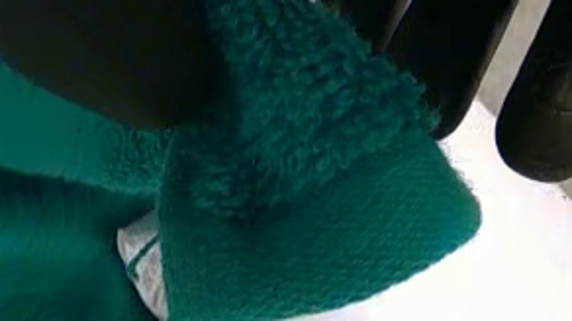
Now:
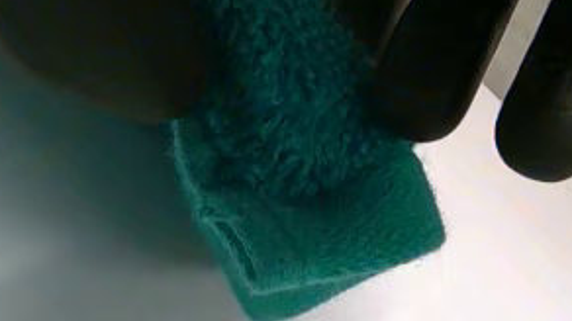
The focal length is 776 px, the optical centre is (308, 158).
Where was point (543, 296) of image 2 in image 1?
out of view
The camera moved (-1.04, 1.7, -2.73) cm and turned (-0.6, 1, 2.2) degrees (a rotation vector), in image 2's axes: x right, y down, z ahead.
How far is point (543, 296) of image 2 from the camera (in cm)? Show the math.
Same point in image 1: out of view, so can't triangulate
Depth by eye ≈ 43.1 cm
